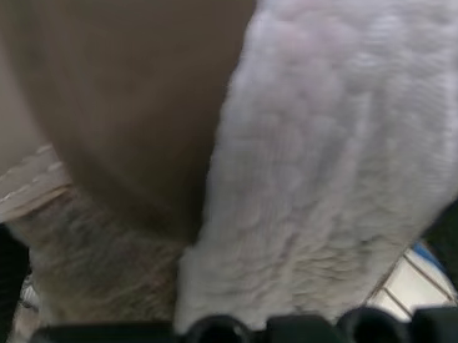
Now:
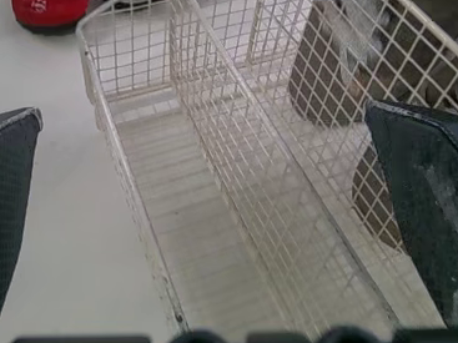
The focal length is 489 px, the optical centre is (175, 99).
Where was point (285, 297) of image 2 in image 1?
out of view
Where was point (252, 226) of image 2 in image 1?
out of view
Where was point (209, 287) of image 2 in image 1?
out of view
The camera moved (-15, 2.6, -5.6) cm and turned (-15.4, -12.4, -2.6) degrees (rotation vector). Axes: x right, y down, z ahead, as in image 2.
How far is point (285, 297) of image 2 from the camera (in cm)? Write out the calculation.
Match in image 1: out of view, so can't triangulate
Depth by eye ~ 30.8 cm
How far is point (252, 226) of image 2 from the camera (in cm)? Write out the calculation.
Match in image 1: out of view, so can't triangulate
Depth by eye ~ 34.1 cm
